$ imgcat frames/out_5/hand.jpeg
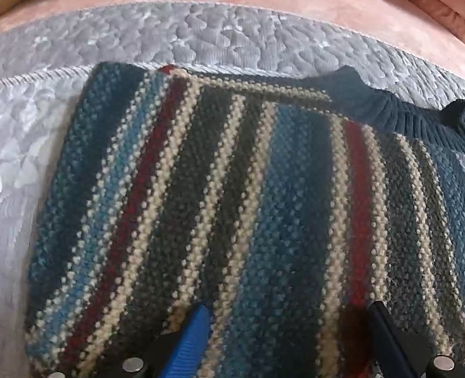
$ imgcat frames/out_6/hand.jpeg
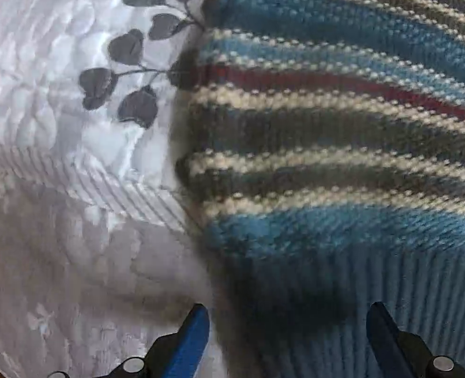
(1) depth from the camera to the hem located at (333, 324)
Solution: Relative to the camera, the hem located at (333, 324) sits at a depth of 11.6 cm.
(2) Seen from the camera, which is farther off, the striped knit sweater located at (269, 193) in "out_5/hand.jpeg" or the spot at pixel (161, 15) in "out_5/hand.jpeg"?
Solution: Depth comparison of the striped knit sweater located at (269, 193) in "out_5/hand.jpeg" and the spot at pixel (161, 15) in "out_5/hand.jpeg": the farther is the spot at pixel (161, 15) in "out_5/hand.jpeg".
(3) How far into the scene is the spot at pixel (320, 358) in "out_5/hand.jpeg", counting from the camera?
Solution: The image puts the spot at pixel (320, 358) in "out_5/hand.jpeg" at a depth of 9.6 cm.
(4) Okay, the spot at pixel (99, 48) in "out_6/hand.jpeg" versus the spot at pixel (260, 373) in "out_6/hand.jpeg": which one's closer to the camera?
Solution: Out of the spot at pixel (99, 48) in "out_6/hand.jpeg" and the spot at pixel (260, 373) in "out_6/hand.jpeg", closest to the camera is the spot at pixel (260, 373) in "out_6/hand.jpeg".
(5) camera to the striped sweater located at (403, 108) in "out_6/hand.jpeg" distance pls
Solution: Looking through the camera, the striped sweater located at (403, 108) in "out_6/hand.jpeg" is about 12.4 cm away.
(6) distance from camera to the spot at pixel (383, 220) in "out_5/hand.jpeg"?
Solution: Looking through the camera, the spot at pixel (383, 220) in "out_5/hand.jpeg" is about 12.9 cm away.
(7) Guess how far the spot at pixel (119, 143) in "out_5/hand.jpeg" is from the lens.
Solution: The depth at the spot at pixel (119, 143) in "out_5/hand.jpeg" is 14.2 cm.
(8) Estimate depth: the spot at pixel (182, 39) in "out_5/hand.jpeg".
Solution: The camera sees the spot at pixel (182, 39) in "out_5/hand.jpeg" at a depth of 23.2 cm.
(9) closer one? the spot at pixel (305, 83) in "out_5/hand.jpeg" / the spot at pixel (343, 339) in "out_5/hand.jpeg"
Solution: Of the two, the spot at pixel (305, 83) in "out_5/hand.jpeg" and the spot at pixel (343, 339) in "out_5/hand.jpeg", the one nearest the camera is the spot at pixel (343, 339) in "out_5/hand.jpeg".
